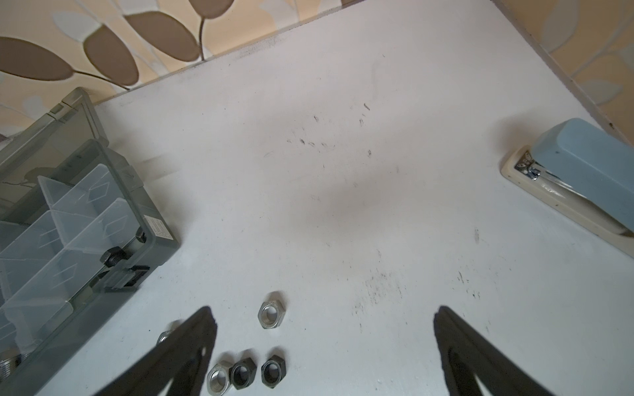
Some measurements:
If someone pokes the right side of the blue stapler from the camera's perspective, does it slide farther or closer with respect to the black nut at (243,370)? Return JSON. -> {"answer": "closer"}
Trimming the picture from its right side, which would disappear sooner: the blue stapler or the black nut at (243,370)? Return JSON. -> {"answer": "the blue stapler"}
With y measured upward from the image's bottom edge, which of the blue stapler or the black nut at (243,370) comes first when sorting by y ascending? Return JSON. -> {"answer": "the black nut"}
